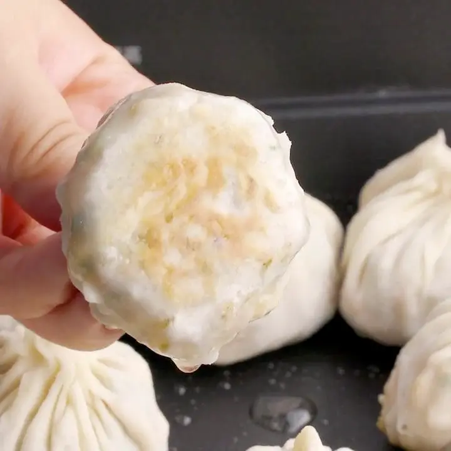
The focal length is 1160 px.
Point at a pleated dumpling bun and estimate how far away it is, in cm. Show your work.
Pixel: (182, 218)
Edge pixels: (170, 356), (195, 91)
Apparent span = sqrt((195 - 170)^2 + (356 - 91)^2) = 266 px
Physical span: about 5.7 cm
Depth = focal length * physical span / apparent span = 1160 * 5.7 / 266 = 24.9 cm
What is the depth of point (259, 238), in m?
0.249
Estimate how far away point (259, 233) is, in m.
0.249
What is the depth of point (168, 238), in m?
0.245
